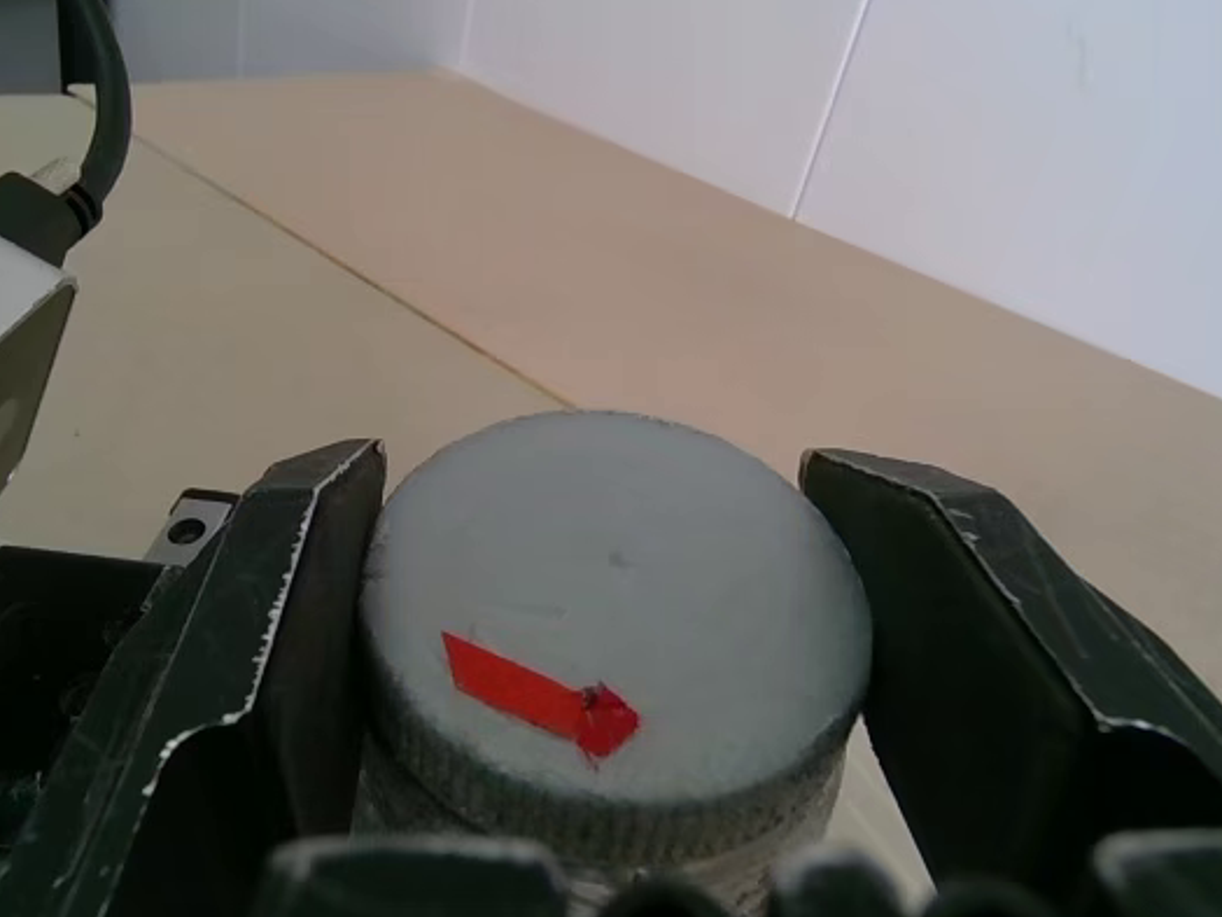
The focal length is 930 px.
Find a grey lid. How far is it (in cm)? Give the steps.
Pixel: (614, 549)
Edge pixels: (367, 635), (868, 635)
Size in pixels = 868 - 367 = 501 px
Actual size ≈ 4.3 cm
Depth = focal length × actual size / size in pixels = 930 × 4.3 / 501 = 8.0 cm
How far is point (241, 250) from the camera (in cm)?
51.2
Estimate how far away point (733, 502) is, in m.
0.091
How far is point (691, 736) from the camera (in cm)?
7.0
